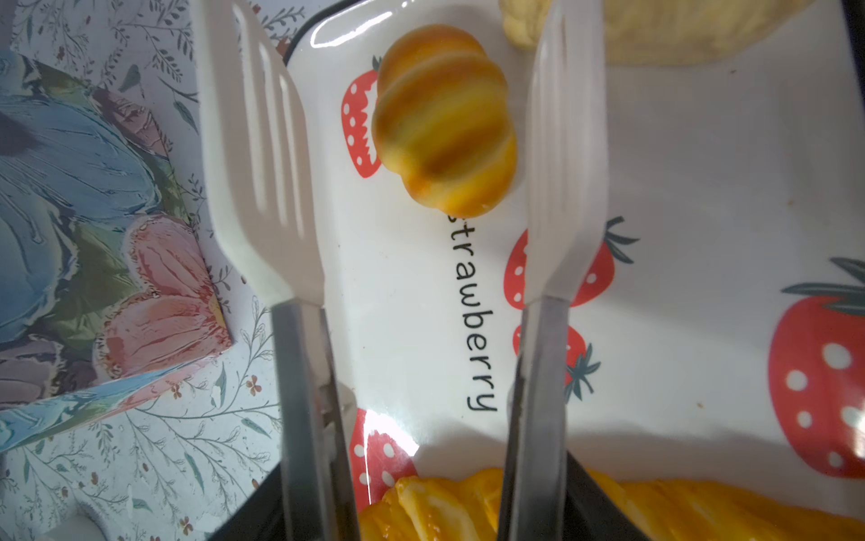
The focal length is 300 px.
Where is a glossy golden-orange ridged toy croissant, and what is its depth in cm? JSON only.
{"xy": [443, 126], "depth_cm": 12.7}
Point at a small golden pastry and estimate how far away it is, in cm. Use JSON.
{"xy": [659, 32], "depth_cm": 11.7}
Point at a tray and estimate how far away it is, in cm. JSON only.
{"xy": [713, 384], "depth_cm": 13.4}
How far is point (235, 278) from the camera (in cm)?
22.9
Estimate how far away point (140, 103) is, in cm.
26.4
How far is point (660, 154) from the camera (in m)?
0.139
